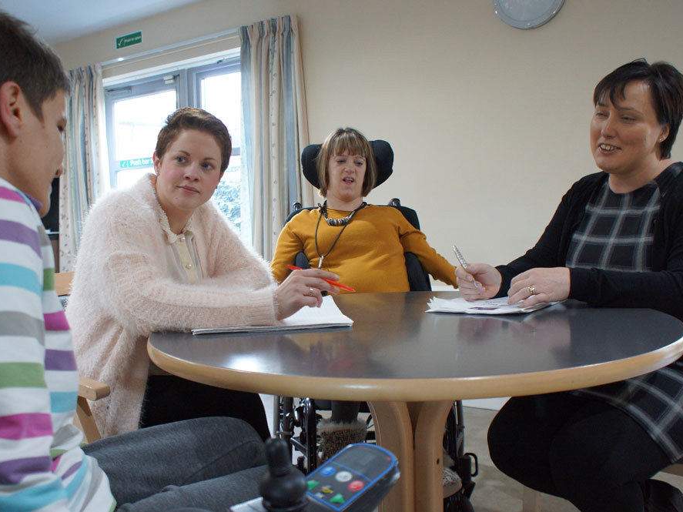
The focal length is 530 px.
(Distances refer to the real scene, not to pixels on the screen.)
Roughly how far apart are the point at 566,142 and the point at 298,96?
1821 millimetres

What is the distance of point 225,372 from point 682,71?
2.87 metres

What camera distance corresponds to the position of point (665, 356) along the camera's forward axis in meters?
0.78

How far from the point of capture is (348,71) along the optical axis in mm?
3623

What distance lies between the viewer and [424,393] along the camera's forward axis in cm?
64

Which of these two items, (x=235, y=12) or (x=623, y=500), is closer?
(x=623, y=500)

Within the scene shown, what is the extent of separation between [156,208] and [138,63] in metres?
3.79

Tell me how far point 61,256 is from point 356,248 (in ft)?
12.4

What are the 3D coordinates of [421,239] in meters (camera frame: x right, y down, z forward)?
(0.36, -0.08, 2.37)

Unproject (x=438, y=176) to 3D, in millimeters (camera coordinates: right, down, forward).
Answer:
(614, -502, 3358)

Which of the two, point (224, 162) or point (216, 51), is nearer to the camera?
point (224, 162)

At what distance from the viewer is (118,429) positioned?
1191 millimetres

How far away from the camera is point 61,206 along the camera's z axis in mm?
4879

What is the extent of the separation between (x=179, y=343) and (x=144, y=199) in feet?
1.63

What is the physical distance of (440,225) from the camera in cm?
337

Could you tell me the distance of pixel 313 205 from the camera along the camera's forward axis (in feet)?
12.4

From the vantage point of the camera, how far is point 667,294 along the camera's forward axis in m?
1.13

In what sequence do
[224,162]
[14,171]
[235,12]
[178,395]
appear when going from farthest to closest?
[235,12], [224,162], [178,395], [14,171]

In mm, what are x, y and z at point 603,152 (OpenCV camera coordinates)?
(686, -271, 1400)

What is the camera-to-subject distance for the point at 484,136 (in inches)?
126

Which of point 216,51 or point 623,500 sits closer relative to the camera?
point 623,500

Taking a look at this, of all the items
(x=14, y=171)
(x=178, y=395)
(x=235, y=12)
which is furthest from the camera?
(x=235, y=12)

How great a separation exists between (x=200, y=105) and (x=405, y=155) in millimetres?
2095
